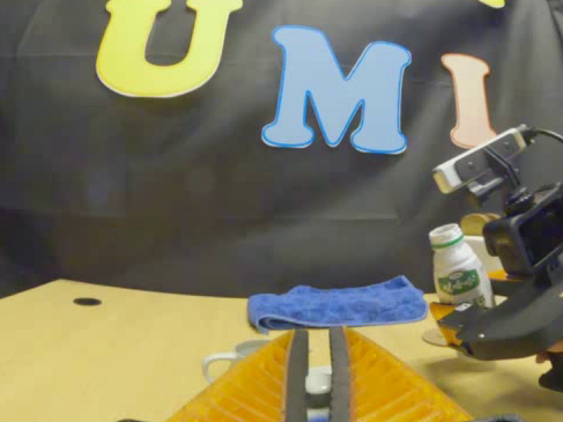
Query: ok so the surface at (538, 241) and the surface at (328, 224), which one is further away from the camera in this shot
Result: the surface at (328, 224)
Query: The surface at (538, 241) from the surface at (328, 224), distance, in centimetres?
Result: 60 cm
Query: Need depth of the surface at (131, 400) from the camera. (Unit: centimetres)
Result: 33 cm
Query: For the log: distance between the surface at (194, 237) and the surface at (131, 400), in centimetres?
Result: 50 cm
Query: how far between the surface at (562, 13) and the surface at (243, 250)
(Unit: centimetres)
Result: 125 cm
